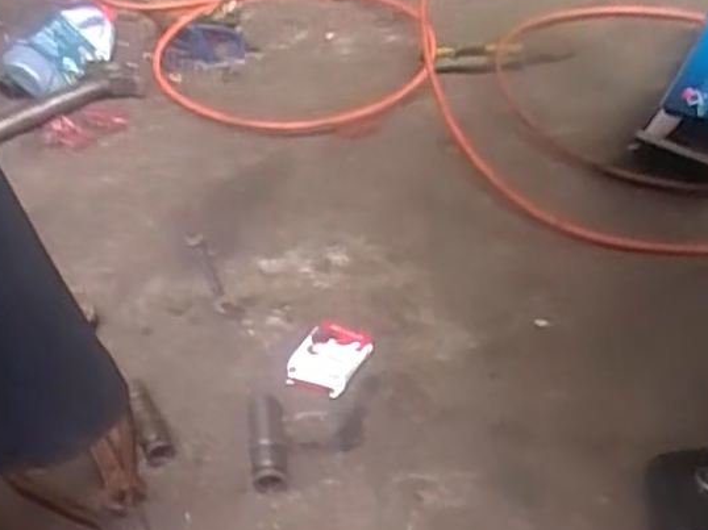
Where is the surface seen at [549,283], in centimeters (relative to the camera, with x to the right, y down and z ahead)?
(17.9, 1.7, 79.9)

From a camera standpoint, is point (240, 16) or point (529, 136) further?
point (240, 16)

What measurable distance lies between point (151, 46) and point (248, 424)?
2.390ft

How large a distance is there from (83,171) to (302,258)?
0.331 metres

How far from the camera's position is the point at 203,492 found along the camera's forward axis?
643 millimetres

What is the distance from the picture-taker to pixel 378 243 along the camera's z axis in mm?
867

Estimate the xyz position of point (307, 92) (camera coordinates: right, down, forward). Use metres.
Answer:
(-0.058, -0.214, 1.078)

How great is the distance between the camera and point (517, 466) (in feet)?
2.152

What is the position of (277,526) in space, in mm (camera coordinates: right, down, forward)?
(-55, 186, 616)

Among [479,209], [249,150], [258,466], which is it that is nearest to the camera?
[258,466]

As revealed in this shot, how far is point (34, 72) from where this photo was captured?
110.5cm

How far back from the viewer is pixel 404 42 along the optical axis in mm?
1202

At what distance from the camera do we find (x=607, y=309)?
30.77 inches

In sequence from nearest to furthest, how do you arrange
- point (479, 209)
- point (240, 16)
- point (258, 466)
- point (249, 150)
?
point (258, 466), point (479, 209), point (249, 150), point (240, 16)

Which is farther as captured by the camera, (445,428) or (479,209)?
(479,209)

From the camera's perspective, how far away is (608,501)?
25.01 inches

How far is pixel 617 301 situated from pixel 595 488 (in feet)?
0.680

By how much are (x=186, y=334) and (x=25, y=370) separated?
0.424 m

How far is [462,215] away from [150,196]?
1.120ft

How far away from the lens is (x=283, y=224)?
0.888 m

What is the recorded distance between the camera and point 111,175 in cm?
99.5

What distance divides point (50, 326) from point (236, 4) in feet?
3.275

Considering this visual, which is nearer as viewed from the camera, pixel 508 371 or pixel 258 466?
pixel 258 466
